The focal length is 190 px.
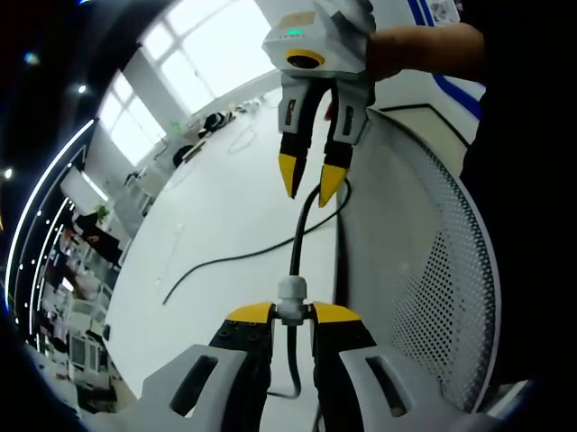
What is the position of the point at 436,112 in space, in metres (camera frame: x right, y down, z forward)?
(1.760, -1.280, 1.538)

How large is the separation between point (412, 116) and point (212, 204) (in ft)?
7.418

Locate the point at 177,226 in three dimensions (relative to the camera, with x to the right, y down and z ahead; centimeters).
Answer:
(-47.0, 3.7, 68.4)

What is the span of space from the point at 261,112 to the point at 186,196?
754mm

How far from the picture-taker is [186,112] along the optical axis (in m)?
2.229

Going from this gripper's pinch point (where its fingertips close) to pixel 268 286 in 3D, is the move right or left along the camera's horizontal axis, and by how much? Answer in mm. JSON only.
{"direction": "left", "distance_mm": 50}

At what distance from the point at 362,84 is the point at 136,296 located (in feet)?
3.039

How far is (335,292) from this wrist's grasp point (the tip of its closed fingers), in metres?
0.217

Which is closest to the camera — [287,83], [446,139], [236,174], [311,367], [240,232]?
[287,83]

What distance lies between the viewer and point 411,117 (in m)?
1.642

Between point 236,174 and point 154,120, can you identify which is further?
point 154,120

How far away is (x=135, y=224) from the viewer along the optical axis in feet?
3.748

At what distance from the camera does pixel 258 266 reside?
0.402 m

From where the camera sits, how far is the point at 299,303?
107mm

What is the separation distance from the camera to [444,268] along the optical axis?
10.0 centimetres

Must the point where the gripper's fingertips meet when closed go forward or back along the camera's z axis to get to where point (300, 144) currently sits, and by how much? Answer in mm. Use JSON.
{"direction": "forward", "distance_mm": 52}

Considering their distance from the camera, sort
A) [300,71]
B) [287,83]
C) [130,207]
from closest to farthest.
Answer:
[300,71], [287,83], [130,207]

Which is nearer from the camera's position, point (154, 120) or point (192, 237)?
point (192, 237)

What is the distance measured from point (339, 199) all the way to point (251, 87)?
222.6 centimetres

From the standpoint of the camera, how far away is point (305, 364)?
0.241 m

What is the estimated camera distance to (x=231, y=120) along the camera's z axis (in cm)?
138.5

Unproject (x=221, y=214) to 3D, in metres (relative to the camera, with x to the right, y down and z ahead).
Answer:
(-0.225, -0.009, 0.583)

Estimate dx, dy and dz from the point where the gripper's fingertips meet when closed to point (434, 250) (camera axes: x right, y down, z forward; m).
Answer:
(0.107, -0.033, 0.001)

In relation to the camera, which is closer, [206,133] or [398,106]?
[206,133]

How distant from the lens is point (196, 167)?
101.0 cm

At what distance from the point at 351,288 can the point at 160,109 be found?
3.411 meters

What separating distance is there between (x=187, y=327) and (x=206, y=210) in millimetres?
410
